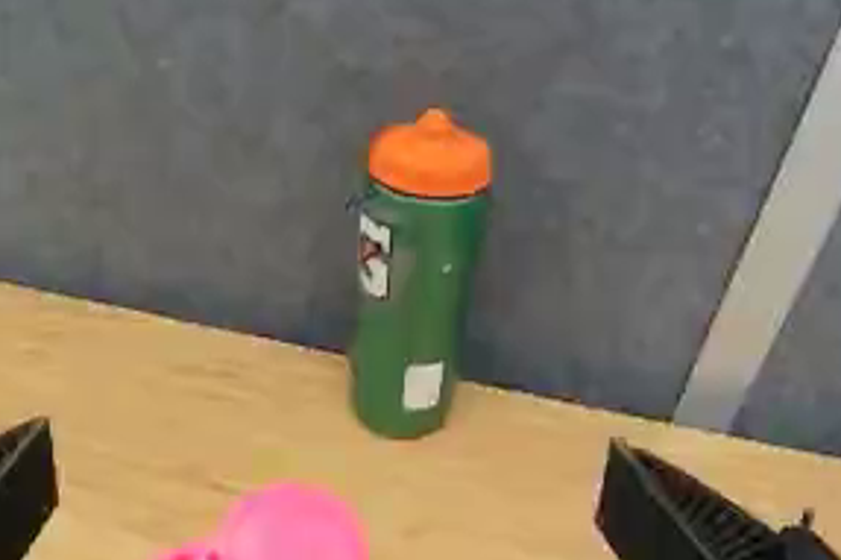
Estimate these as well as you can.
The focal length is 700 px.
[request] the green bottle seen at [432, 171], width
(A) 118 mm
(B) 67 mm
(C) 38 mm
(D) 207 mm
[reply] (B) 67 mm
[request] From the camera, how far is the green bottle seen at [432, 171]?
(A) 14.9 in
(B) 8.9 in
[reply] (A) 14.9 in
